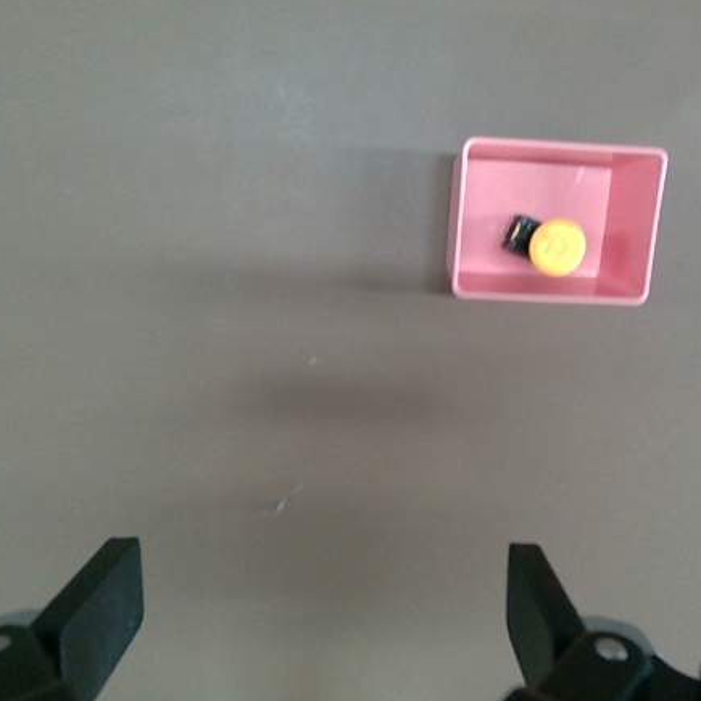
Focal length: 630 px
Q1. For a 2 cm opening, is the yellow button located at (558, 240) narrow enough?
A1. No

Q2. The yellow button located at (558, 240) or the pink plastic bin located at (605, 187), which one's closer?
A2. The yellow button

